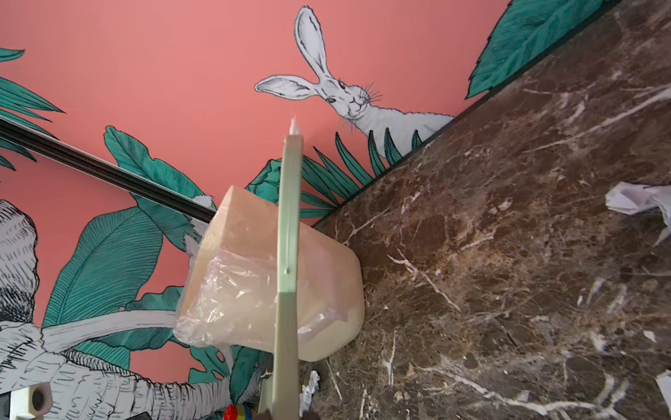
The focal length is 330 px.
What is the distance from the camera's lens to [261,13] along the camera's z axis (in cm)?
49.9

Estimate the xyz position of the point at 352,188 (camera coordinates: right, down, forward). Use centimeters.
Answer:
(3.2, -4.1, 78.7)

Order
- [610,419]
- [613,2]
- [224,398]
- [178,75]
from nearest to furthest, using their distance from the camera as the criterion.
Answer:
1. [610,419]
2. [613,2]
3. [178,75]
4. [224,398]

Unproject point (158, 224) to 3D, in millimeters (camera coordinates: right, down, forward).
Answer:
(-498, 39, 860)

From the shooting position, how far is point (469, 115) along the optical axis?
54.0cm

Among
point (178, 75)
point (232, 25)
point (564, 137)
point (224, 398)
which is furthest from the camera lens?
point (224, 398)

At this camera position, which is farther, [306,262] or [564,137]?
[306,262]

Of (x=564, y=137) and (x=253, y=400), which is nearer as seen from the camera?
(x=564, y=137)

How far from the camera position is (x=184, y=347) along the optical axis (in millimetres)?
775

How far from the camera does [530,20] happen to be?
483 mm

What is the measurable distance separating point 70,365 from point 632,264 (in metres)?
0.924

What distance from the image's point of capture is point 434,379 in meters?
0.399

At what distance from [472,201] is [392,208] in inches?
6.36

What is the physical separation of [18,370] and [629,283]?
965mm

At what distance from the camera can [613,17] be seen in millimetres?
417

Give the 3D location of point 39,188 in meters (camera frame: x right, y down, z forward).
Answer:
(-0.731, -0.053, 0.714)

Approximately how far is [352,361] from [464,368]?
0.664 ft

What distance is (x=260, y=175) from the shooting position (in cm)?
79.2

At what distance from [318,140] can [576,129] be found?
40.6 cm

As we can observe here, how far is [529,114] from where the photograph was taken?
0.451m

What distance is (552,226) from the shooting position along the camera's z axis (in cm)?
36.8

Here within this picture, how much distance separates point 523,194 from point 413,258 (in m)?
0.162

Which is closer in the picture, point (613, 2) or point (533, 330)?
point (533, 330)
